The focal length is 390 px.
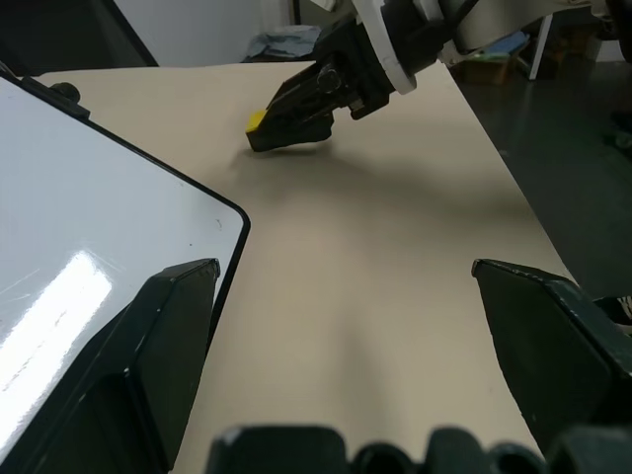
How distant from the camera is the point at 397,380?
0.532 feet

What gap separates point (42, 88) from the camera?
0.669ft

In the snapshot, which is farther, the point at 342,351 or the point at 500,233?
the point at 500,233

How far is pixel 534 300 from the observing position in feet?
0.250

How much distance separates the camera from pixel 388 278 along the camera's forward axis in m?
0.206

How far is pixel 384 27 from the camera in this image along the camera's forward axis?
216 millimetres

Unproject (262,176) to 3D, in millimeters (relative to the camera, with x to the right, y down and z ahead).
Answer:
(-38, -45, 284)

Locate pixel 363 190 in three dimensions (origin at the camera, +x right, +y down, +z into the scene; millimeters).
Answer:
(34, -33, 268)

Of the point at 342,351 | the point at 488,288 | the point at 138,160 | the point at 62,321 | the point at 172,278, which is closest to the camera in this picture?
the point at 172,278

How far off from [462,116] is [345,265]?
0.221 metres

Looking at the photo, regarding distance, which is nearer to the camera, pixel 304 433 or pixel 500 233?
pixel 304 433

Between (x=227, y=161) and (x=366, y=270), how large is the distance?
15.2cm

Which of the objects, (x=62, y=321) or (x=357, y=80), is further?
(x=357, y=80)

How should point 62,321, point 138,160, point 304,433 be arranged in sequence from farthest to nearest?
point 138,160 > point 62,321 > point 304,433

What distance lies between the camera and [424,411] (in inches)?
5.97

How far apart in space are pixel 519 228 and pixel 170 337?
0.735ft

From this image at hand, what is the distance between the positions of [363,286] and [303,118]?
5.52 inches

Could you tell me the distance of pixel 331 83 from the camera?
247 millimetres

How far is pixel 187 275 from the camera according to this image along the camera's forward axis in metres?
0.081

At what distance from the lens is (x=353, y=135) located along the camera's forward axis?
0.329 meters

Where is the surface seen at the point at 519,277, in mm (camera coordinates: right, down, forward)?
(44, 9, 82)

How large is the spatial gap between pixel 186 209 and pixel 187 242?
23 mm

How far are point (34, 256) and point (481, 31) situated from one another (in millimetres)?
240
